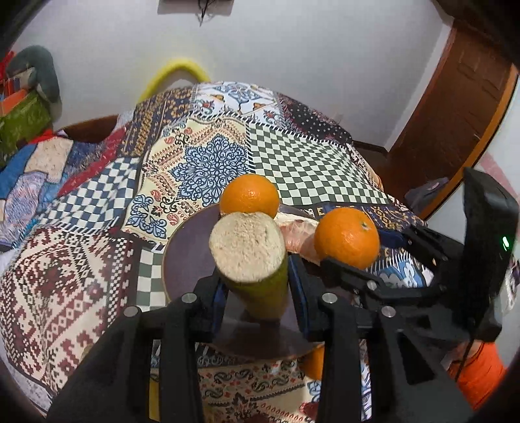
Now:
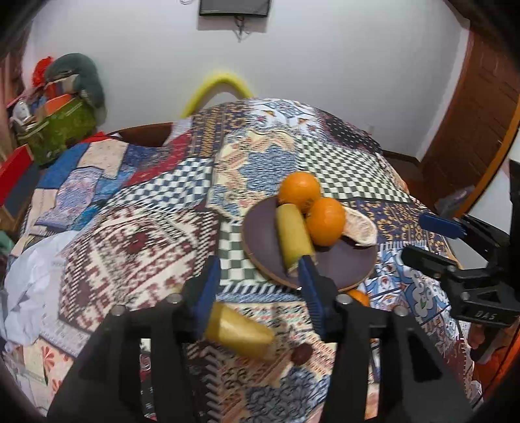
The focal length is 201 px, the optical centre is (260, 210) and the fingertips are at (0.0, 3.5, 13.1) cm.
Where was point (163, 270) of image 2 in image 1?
[73, 324]
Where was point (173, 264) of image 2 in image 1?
[83, 315]
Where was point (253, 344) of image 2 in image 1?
out of view
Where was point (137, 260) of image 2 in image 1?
[49, 307]
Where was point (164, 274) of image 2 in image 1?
[76, 328]
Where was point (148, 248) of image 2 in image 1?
[56, 292]
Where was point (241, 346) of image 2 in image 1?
out of view
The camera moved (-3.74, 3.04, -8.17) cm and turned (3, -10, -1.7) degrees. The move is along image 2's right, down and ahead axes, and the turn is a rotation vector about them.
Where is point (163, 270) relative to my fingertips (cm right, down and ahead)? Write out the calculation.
In image 1: (73, 324)
Lens distortion: too large to triangulate
Depth by eye ≈ 19.1 cm
Right of the camera ≈ -10.5 cm
Down from the camera ≈ 6.6 cm
Offset = (right, down, depth) - fingertips = (-10.5, 6.6, 19.1) - (0.0, 3.5, 13.1) = (-10.5, 3.1, 6.0) cm
Between the fingers? no
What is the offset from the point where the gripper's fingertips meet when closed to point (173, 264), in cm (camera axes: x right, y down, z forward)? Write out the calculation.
In image 1: (83, 315)
Lens distortion: too large to triangulate
Depth by eye ≈ 20.0 cm
Right of the camera ≈ -9.6 cm
Down from the camera ≈ 5.9 cm
Offset = (right, down, depth) - fingertips = (-9.6, 5.9, 20.0) - (0.0, 3.5, 13.1) = (-9.6, 2.4, 6.9) cm
Between the fingers? no
